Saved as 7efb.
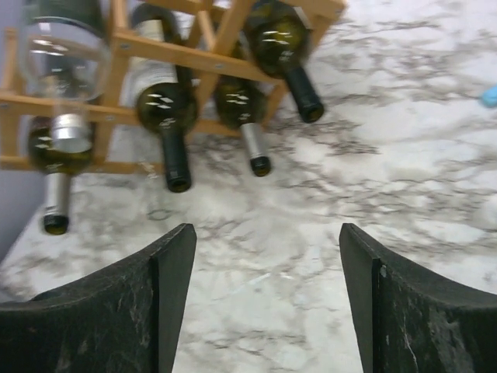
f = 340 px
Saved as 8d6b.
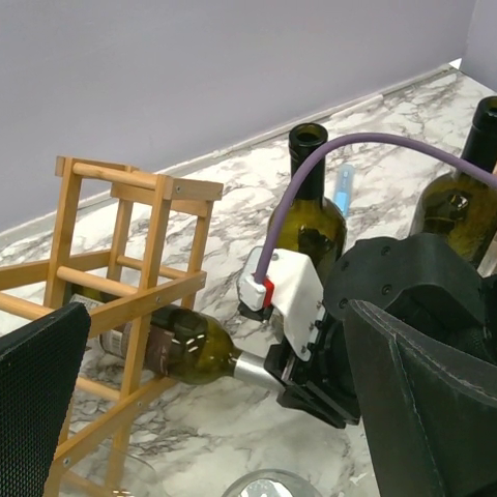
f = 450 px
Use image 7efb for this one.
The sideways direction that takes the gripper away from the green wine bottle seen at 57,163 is right.
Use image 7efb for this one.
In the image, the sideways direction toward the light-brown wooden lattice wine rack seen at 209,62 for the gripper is left.
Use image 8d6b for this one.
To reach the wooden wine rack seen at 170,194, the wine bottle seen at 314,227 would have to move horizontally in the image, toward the left.
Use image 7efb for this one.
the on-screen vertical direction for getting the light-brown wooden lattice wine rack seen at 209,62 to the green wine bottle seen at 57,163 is down
